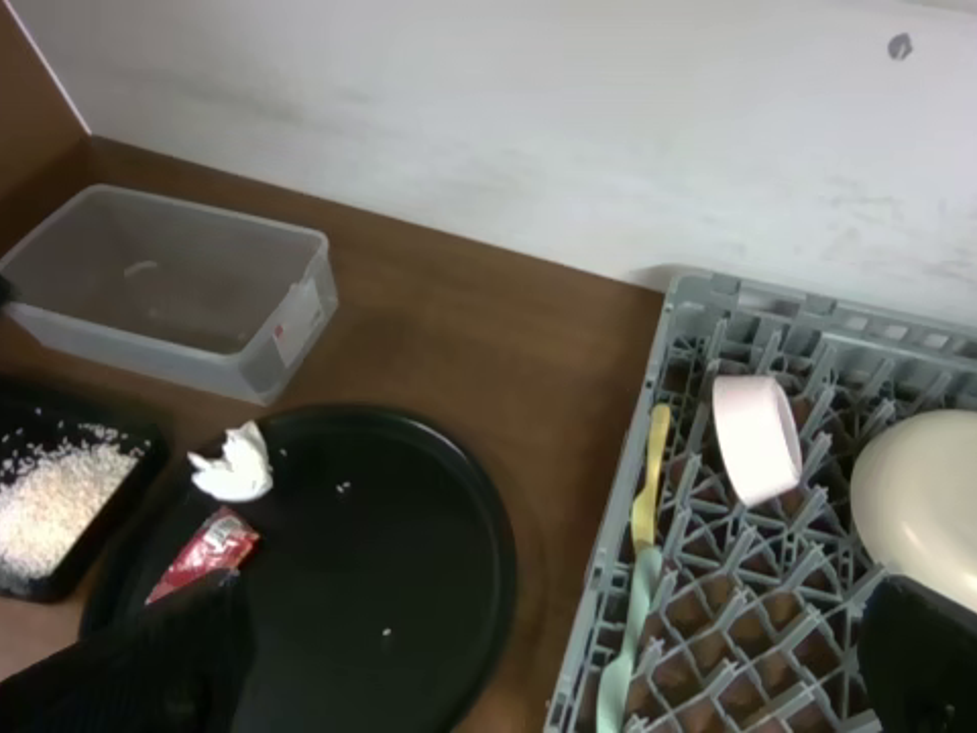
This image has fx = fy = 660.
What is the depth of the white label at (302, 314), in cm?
71.0
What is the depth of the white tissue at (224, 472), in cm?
63.4
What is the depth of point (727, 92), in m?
0.594
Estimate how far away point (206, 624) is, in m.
0.083
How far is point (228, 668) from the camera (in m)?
0.088
